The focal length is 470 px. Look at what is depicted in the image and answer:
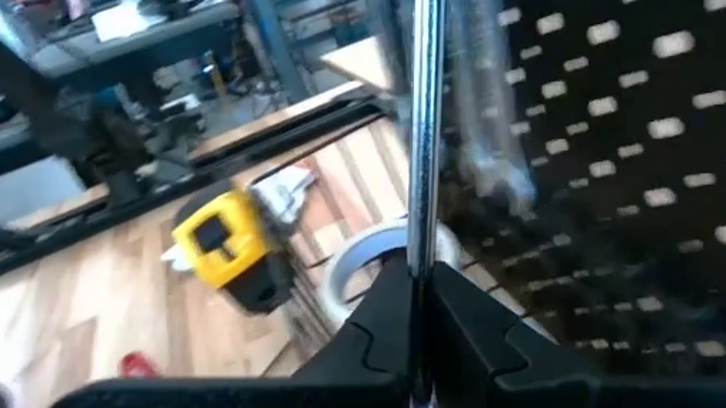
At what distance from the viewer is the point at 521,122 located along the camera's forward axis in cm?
21.8

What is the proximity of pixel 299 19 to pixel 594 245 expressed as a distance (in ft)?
10.07

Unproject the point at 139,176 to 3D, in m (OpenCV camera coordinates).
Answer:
(-0.313, -0.038, 0.658)

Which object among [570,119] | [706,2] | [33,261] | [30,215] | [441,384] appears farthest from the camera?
[30,215]

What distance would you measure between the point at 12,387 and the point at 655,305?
506 mm

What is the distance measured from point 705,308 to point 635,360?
6.1 centimetres

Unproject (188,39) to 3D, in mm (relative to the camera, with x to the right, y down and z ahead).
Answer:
(-353, -334, 949)

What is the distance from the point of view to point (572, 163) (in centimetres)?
19.9

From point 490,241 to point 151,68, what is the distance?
2.848 feet

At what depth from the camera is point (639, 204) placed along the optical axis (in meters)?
0.17

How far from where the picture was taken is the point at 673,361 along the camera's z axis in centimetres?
19.4

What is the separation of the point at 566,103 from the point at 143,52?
0.93m

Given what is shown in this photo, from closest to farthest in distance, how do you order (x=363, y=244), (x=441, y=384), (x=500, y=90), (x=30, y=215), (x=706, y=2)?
(x=441, y=384)
(x=706, y=2)
(x=500, y=90)
(x=363, y=244)
(x=30, y=215)

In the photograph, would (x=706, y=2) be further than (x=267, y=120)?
No

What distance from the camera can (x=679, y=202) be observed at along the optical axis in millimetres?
158

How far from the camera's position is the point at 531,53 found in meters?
0.19

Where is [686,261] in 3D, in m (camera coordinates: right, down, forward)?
(0.119, 0.021, 0.165)

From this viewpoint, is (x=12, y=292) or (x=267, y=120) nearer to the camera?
(x=12, y=292)

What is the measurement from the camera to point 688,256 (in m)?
0.17

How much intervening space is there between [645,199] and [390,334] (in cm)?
14.7

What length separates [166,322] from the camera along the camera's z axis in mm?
439

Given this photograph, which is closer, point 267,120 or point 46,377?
point 46,377

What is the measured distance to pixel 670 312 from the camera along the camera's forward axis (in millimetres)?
184
